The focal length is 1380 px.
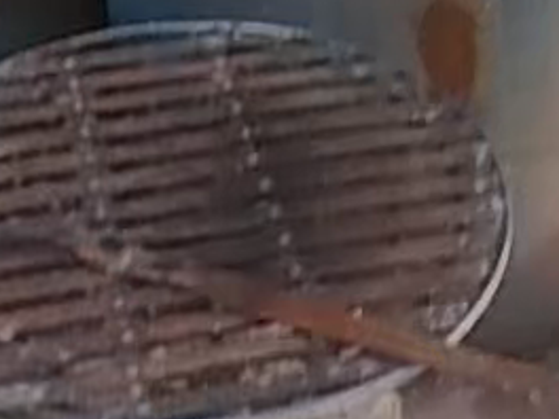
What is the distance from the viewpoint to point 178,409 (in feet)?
2.383

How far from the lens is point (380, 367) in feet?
2.414

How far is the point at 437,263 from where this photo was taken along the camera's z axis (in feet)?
2.629

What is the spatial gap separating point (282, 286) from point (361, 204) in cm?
9.3

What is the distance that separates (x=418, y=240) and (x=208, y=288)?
13.0 centimetres

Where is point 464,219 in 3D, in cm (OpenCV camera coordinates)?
(11.3, 0.6, 83.7)

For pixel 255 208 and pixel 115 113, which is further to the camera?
pixel 115 113

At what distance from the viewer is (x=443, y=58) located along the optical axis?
1638 millimetres

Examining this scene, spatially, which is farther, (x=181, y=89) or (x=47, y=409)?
(x=181, y=89)

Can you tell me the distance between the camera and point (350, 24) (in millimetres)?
1639

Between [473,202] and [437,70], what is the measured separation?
0.813m

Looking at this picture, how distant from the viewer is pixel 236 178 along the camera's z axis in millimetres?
872

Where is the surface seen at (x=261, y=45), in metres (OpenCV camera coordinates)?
(-0.013, -0.119, 1.006)

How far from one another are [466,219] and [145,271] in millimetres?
197

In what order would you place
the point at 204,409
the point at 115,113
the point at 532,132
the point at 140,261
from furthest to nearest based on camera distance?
the point at 532,132, the point at 115,113, the point at 140,261, the point at 204,409

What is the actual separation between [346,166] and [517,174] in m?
0.903

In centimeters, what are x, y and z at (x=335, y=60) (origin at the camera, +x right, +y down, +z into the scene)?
(4.0, -10.7, 99.0)

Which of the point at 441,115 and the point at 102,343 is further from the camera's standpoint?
the point at 441,115

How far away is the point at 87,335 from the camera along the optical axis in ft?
2.517

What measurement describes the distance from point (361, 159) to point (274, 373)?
20.1cm

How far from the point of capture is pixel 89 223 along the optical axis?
2.768ft

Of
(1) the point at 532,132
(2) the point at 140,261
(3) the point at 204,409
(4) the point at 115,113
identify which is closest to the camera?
(3) the point at 204,409

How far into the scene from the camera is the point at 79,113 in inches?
36.89
